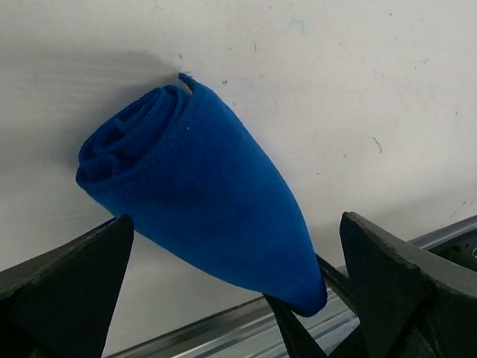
Operator: Set the gripper width for the blue towel: how wide is it? A rough figure will do. Don't use digits.
Robot: seven centimetres
Operator: Let me know the length of the blue towel. A rough figure will do. Don't use digits.
Robot: sixteen centimetres
Operator: From this vantage point, how far off is the blue towel? A rough figure will do. Don't use digits.
Robot: sixteen centimetres
